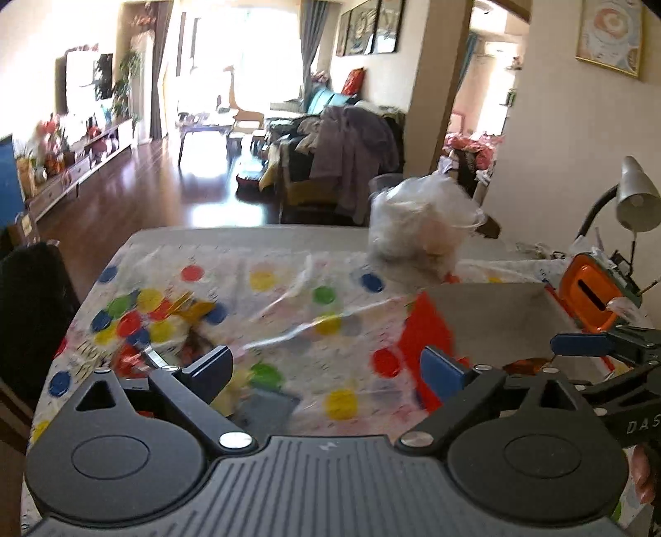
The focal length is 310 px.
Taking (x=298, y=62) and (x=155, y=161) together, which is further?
(x=298, y=62)

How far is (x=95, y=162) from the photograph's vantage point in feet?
8.10

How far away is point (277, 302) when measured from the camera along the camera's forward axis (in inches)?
18.86

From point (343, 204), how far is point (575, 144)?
145.1cm

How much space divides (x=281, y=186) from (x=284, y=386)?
1.85 m

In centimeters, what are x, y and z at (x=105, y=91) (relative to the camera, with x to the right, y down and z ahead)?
(-281.7, -233.6, 262.6)

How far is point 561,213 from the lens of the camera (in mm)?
846

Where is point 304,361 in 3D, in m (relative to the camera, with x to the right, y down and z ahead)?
(-0.030, 0.113, 0.397)

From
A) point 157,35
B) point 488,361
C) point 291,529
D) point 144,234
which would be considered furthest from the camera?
point 157,35

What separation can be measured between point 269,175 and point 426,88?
1.26 metres

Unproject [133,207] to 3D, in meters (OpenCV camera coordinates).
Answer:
(-1.668, -0.582, 2.239)

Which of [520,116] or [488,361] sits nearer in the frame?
[488,361]

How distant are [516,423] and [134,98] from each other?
4817 millimetres

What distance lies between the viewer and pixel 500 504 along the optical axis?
1.41 inches

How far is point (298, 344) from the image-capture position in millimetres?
417

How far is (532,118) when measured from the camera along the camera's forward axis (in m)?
0.90

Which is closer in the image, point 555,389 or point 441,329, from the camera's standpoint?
point 555,389

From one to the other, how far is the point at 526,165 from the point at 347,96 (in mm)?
2316

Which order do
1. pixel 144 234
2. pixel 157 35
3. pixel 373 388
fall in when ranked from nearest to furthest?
pixel 373 388 < pixel 144 234 < pixel 157 35

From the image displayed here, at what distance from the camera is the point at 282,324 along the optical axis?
0.44 meters

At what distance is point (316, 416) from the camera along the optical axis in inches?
13.10

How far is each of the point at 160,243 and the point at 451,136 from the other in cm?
370.2

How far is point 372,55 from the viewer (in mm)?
2355
